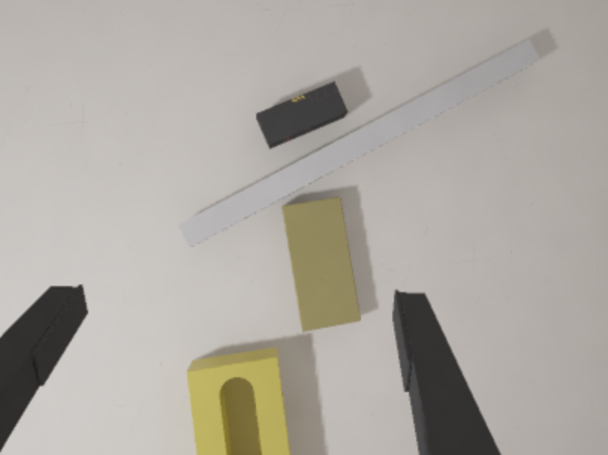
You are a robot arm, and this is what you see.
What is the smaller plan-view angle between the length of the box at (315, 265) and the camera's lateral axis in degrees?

81

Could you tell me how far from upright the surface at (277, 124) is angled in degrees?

90

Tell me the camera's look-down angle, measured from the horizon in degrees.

86

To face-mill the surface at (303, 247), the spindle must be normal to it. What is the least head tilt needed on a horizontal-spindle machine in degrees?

90

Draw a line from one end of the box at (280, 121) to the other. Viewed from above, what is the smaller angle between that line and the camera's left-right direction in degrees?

24

